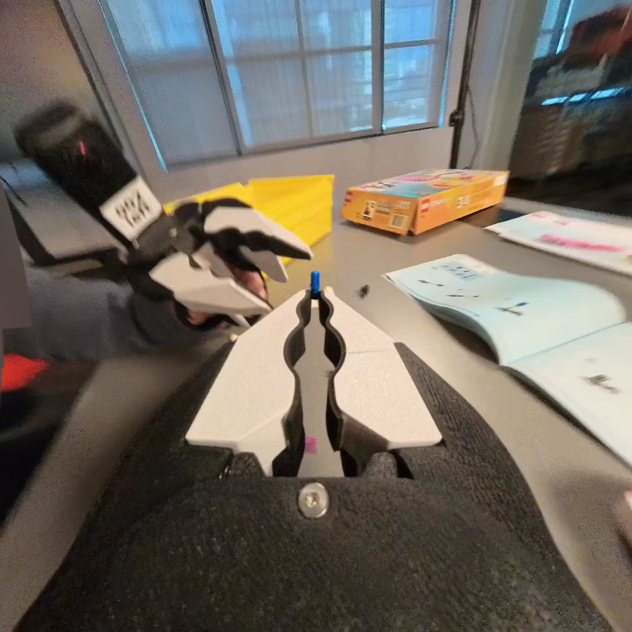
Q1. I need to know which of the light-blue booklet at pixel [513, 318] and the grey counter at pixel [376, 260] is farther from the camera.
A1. grey counter

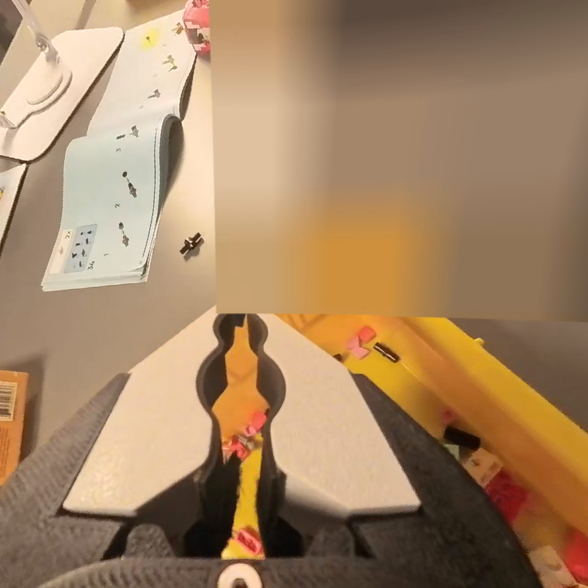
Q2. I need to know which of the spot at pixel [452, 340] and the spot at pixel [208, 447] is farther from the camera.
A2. spot at pixel [452, 340]

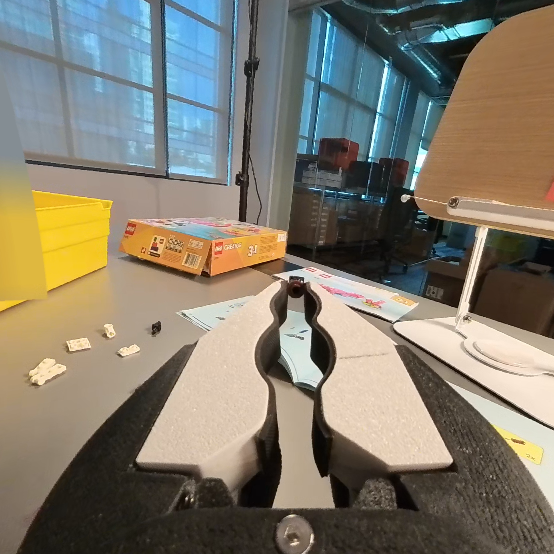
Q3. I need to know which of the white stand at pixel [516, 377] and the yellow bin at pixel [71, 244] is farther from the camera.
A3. yellow bin

